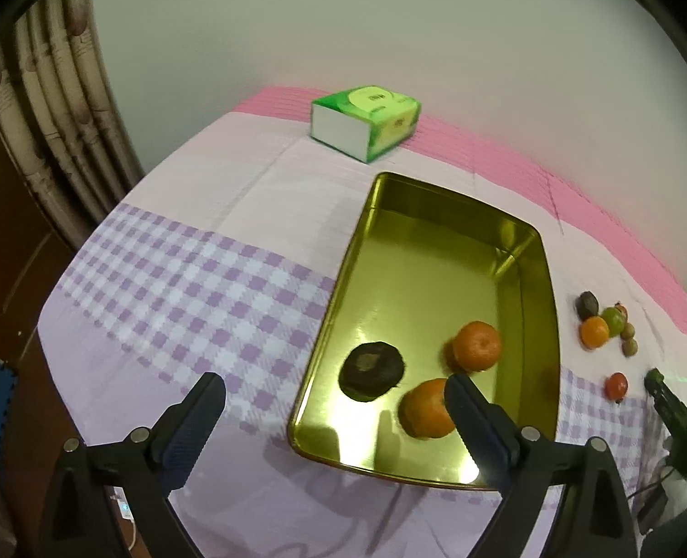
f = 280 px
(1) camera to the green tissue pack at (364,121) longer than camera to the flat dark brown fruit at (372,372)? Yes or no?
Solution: yes
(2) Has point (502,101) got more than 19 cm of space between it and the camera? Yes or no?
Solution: yes
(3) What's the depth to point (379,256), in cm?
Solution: Point (379,256) sits about 24.6 cm away.
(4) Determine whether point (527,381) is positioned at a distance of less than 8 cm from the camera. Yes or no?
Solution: no
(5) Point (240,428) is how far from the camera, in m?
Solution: Its depth is about 0.162 m.
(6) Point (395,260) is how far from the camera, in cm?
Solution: 24.6 cm, roughly.
